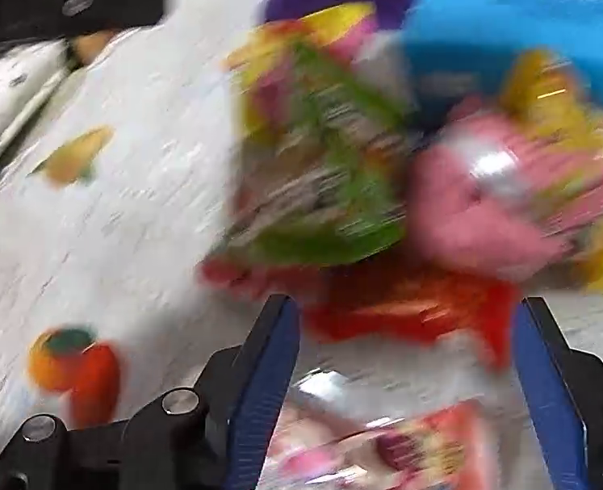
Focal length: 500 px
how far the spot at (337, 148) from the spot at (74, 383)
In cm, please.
around 18.6 centimetres
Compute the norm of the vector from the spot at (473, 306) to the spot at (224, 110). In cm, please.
around 21.3 centimetres
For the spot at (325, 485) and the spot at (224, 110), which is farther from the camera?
the spot at (224, 110)
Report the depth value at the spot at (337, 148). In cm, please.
around 16.0 centimetres
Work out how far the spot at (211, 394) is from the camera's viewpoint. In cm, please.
around 8.7 centimetres
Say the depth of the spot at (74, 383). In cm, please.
around 23.6 centimetres
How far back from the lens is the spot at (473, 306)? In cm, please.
around 16.1 centimetres
